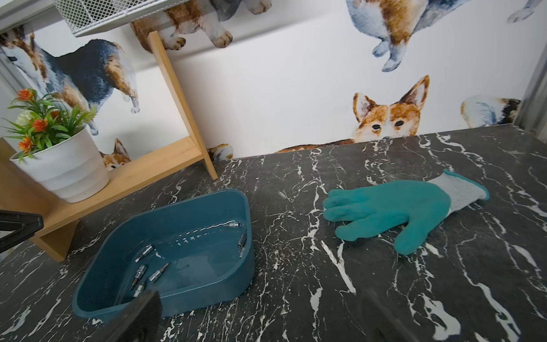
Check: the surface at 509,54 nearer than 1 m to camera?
Yes
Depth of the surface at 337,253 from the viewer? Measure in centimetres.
Around 30.4 cm
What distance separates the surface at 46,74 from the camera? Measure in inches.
Around 22.7 in
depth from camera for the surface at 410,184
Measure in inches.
Around 14.0 in
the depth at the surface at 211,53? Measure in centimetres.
Around 49.1 cm
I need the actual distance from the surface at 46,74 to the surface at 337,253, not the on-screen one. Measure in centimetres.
Around 87.5 cm
